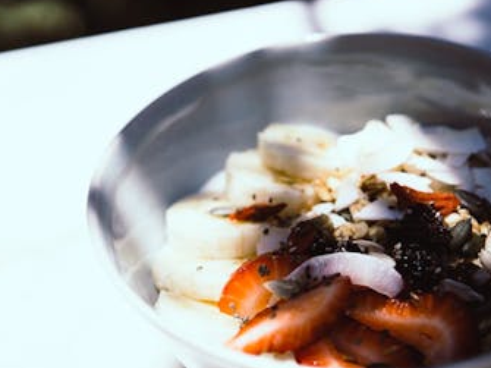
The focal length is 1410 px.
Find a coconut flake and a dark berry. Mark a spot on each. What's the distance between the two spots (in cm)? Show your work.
Coconut flake: pixel (353, 270), depth ≈ 40.0 cm
Dark berry: pixel (418, 264), depth ≈ 40.8 cm
Gap in the image plane ≈ 1.9 cm
Depth gap = 40.8 − 40.0 = 0.8 cm
Total distance = √(gap in the image plane² + depth gap²) = √(1.9² + 0.8²) = 2.1 cm
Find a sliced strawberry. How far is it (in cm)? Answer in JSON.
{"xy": [421, 323], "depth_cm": 37.6}
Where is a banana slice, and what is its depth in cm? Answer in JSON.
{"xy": [210, 229], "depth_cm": 43.5}
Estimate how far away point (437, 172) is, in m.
0.45
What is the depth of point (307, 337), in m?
0.38
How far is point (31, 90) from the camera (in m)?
0.55
